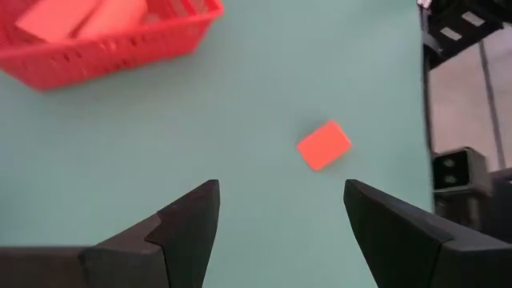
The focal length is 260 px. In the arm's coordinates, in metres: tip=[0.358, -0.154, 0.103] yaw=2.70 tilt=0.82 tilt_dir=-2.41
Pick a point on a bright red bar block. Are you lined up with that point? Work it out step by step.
Bright red bar block: pixel (326, 144)
Where the gripper would land if lowered vertically: (219, 219)
Offset right in the picture ≈ 0.090 m
Offset up in the picture ≈ 0.069 m
Picture right, in the arm's axes = (cos(yaw), sin(yaw)) = (cos(2.70), sin(2.70)) = (-0.904, 0.427)
Picture up, in the arm's axes = (-sin(yaw), cos(yaw)) = (-0.427, -0.904)
Move = offset right · picture right + offset up · picture up = 0.090 · (-0.904, 0.427) + 0.069 · (-0.427, -0.904) = (-0.111, -0.024) m
Target = tip + move = (0.358, -0.154) + (-0.111, -0.024) = (0.247, -0.178) m
Length of the move = √((-0.111)² + (-0.024)²) = 0.114 m
Lined up (within 0.02 m)? 0.114 ≥ 0.02, so no
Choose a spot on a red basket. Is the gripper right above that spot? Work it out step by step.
Red basket: pixel (50, 65)
Where the gripper would land if lowered vertically: (219, 219)
Offset right in the picture ≈ -0.121 m
Offset up in the picture ≈ 0.082 m
Picture right, in the arm's axes = (cos(yaw), sin(yaw)) = (cos(2.70), sin(2.70)) = (-0.904, 0.427)
Picture up, in the arm's axes = (-sin(yaw), cos(yaw)) = (-0.427, -0.904)
Move = offset right · picture right + offset up · picture up = -0.121 · (-0.904, 0.427) + 0.082 · (-0.427, -0.904) = (0.074, -0.126) m
Target = tip + move = (0.358, -0.154) + (0.074, -0.126) = (0.432, -0.280) m
Length of the move = √(0.074² + (-0.126)²) = 0.146 m
Lined up (within 0.02 m)? 0.146 ≥ 0.02, so no
